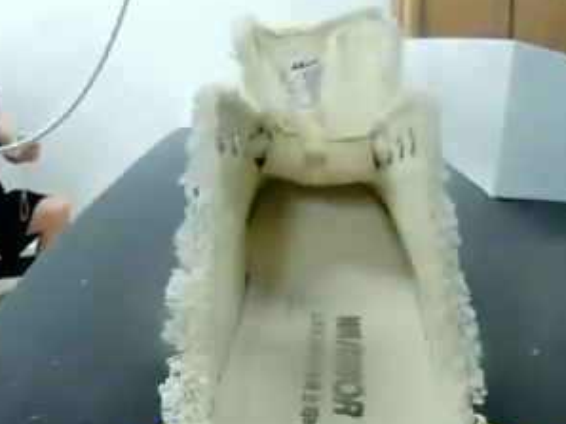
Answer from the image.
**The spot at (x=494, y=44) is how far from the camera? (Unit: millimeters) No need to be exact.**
Roughly 294 millimetres.

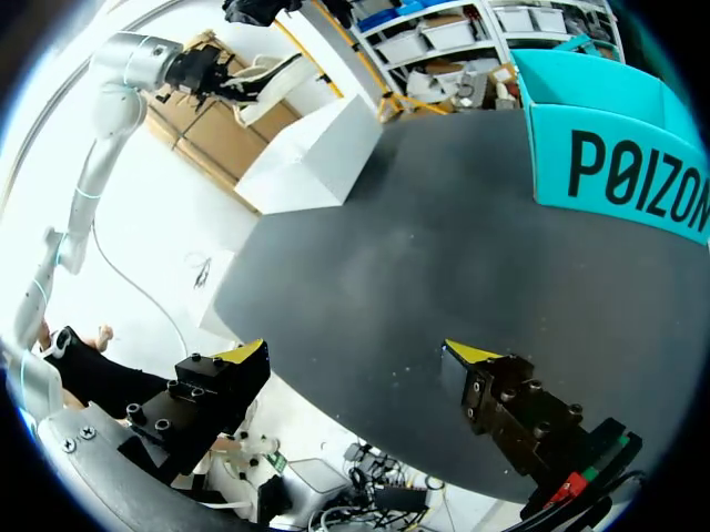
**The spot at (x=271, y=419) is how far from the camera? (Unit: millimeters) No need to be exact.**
Roughly 1185 millimetres.

